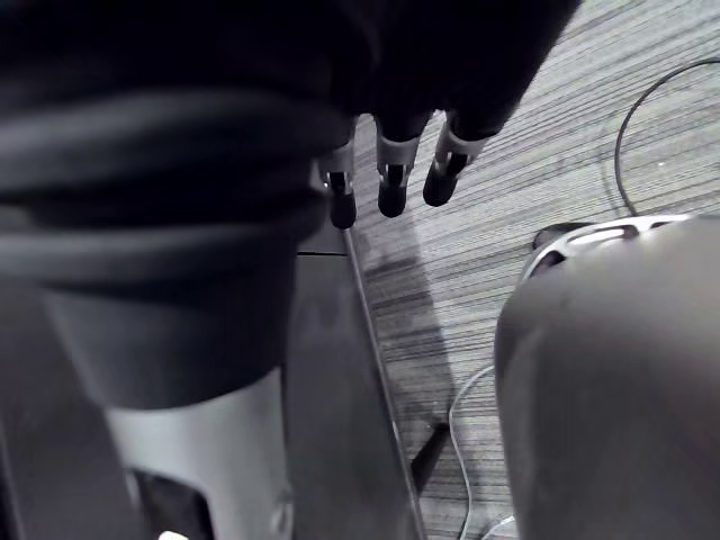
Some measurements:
> In three-dimensional space, how far apart are the spot at x=568, y=116 and the spot at x=646, y=249?
19.1 in
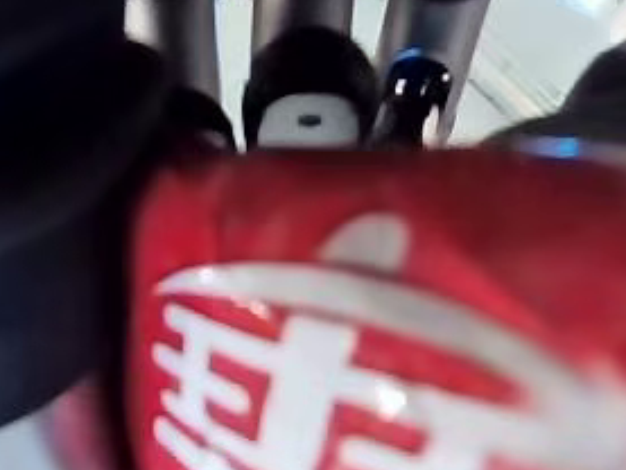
> In three-dimensional space, how far apart are the spot at x=105, y=315 and the spot at x=590, y=455?
2.3 in
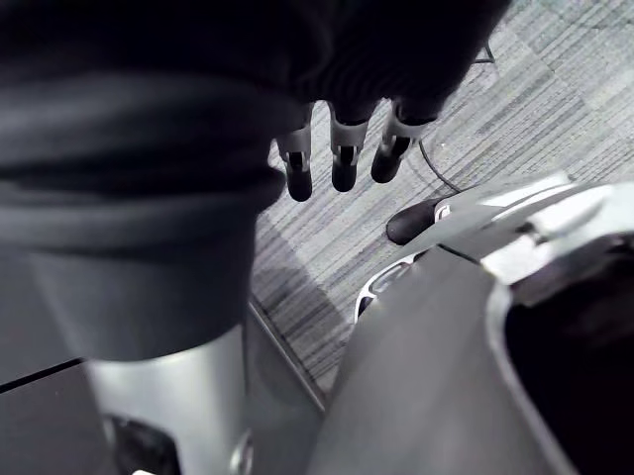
> In three-dimensional space, how far apart are the spot at x=355, y=66 and the spot at x=480, y=366?
3.5 in
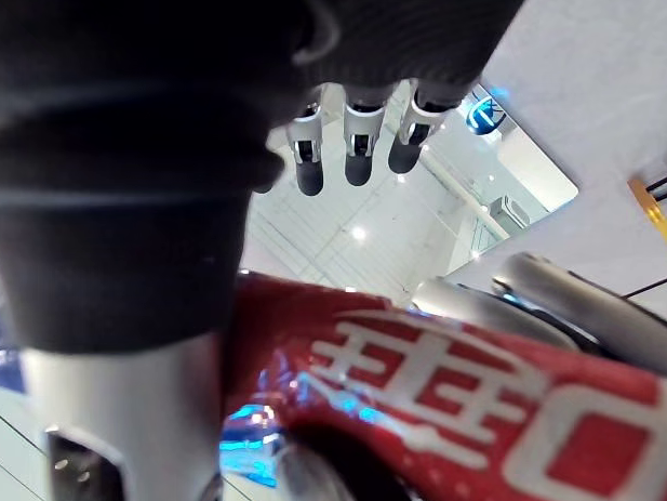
> In three-dimensional space, how far apart are the spot at x=501, y=435 and the spot at x=577, y=383?
0.8 in
